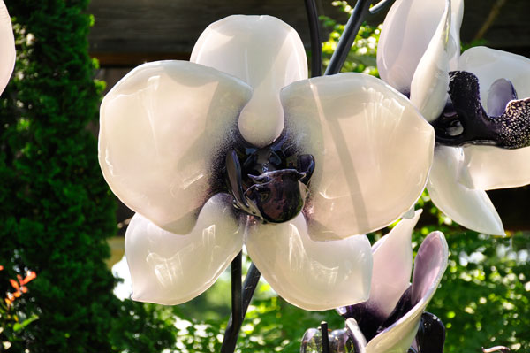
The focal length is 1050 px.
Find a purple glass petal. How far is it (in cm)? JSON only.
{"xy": [429, 266], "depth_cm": 143.7}
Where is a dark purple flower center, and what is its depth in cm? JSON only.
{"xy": [268, 180], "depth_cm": 119.4}
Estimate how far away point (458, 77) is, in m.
1.395
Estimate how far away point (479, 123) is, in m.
1.385
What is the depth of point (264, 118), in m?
1.259
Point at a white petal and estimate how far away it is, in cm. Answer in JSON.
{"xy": [168, 137], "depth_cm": 120.3}
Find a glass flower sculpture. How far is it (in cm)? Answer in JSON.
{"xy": [258, 167], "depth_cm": 126.4}
